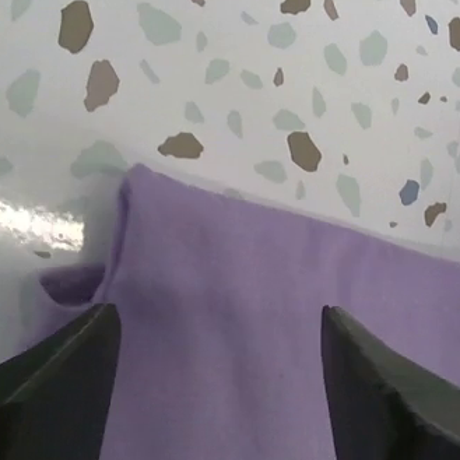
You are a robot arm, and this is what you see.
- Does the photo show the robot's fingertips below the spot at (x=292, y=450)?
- No
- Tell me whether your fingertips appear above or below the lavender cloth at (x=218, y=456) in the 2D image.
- Above
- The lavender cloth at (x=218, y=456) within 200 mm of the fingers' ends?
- Yes
